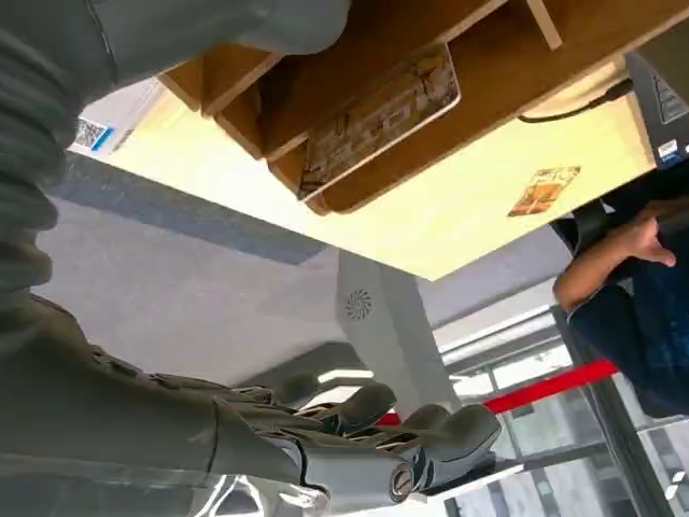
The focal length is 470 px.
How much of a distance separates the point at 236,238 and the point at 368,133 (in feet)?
5.639

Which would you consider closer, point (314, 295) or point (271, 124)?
point (271, 124)

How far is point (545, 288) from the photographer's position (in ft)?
8.383

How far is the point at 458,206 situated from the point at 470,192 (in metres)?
0.025

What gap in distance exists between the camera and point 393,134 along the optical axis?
0.129 meters

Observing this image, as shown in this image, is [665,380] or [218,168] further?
[665,380]

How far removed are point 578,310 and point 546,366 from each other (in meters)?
2.353

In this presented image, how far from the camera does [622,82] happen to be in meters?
0.334

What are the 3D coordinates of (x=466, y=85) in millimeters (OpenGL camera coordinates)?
(43, 60, -161)

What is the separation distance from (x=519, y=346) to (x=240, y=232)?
1.978m

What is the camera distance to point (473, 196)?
456 mm

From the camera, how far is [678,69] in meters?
0.218

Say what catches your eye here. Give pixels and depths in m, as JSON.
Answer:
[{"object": "patterned card", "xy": [379, 111], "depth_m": 0.142}, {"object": "box", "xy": [234, 74], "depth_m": 0.160}]

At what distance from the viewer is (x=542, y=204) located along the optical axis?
19.65 inches

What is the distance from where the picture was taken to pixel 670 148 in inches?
16.63

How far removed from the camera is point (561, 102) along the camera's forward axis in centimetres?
35.2

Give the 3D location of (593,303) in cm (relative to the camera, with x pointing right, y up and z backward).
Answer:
(39.3, -7.0, -71.1)

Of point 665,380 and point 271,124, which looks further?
point 665,380
